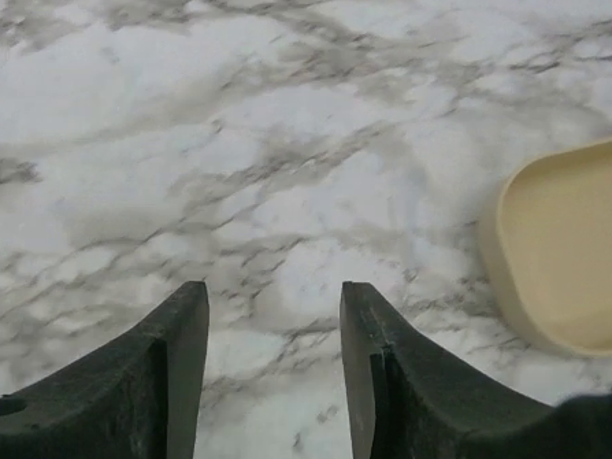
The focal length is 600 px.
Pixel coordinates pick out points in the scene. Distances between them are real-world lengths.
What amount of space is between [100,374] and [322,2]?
12.50 inches

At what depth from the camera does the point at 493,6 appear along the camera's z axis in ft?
1.19

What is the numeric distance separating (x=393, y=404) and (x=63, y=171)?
0.972 ft

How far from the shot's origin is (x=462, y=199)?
1.097 ft

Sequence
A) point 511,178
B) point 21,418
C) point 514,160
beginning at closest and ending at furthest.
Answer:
point 21,418 → point 511,178 → point 514,160

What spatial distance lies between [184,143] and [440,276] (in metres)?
0.16

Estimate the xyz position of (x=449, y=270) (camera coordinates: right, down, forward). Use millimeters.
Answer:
(79, 22, 325)

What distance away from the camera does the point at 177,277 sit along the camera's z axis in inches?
12.60

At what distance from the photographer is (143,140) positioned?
0.34 meters

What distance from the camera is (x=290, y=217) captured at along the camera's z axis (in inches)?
12.95

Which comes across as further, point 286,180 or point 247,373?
point 286,180

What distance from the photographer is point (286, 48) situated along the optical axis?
13.82 inches

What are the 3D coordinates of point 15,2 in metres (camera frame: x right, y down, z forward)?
(-0.175, -0.137, 0.353)

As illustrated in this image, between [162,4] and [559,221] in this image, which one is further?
[162,4]

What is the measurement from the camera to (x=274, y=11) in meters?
0.36

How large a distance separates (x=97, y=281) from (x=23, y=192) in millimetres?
67

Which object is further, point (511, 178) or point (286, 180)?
point (286, 180)

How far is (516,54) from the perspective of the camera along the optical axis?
1.165ft

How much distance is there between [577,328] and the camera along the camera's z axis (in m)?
0.32

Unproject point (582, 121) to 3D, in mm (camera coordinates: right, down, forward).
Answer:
(162, -64, 347)

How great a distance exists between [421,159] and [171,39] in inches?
6.43

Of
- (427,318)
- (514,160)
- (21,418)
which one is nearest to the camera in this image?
(21,418)

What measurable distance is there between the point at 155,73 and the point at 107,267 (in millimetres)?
116
